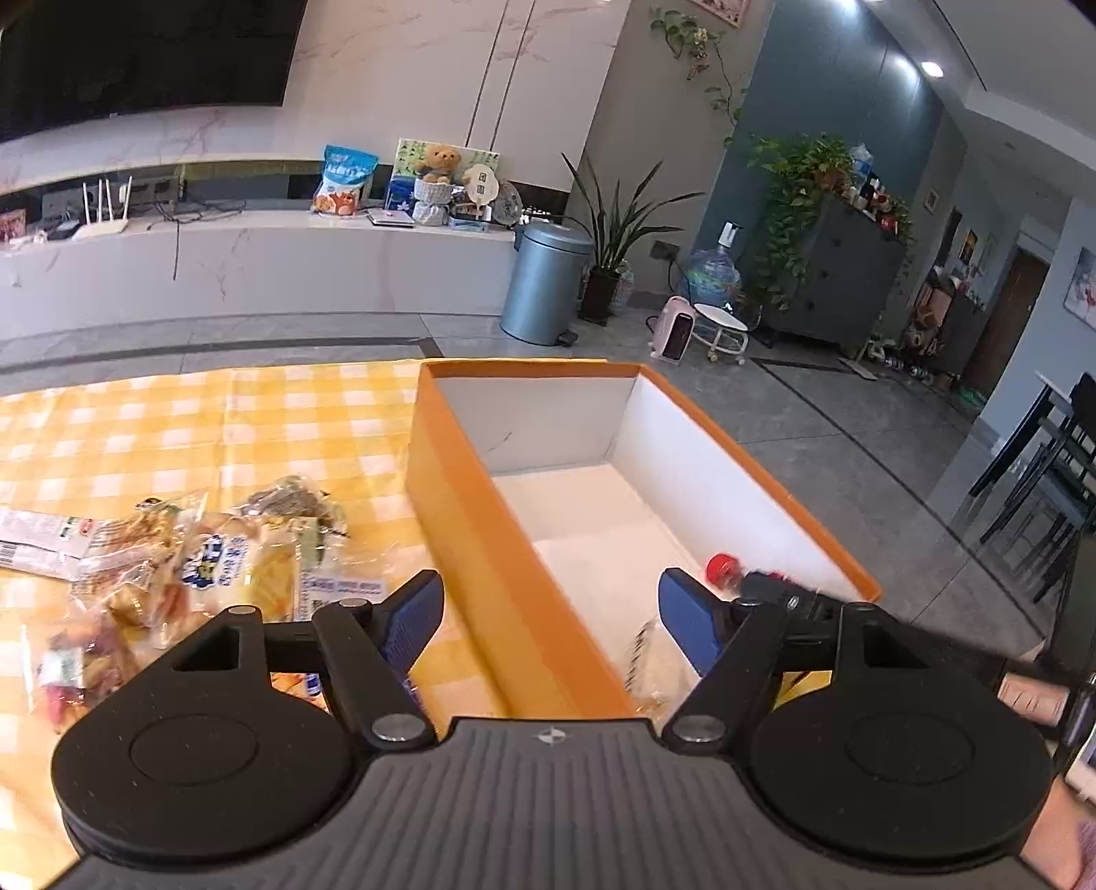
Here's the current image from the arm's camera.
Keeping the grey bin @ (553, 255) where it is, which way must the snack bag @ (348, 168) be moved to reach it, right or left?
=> Right
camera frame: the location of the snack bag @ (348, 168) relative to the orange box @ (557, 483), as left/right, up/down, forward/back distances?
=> Left: 0.685 meters / up: 0.981 meters / forward: 0.961 meters
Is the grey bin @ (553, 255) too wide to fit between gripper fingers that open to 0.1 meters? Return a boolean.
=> True
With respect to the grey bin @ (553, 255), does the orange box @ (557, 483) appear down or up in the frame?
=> Down
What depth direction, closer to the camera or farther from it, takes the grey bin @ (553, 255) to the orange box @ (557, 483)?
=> Closer
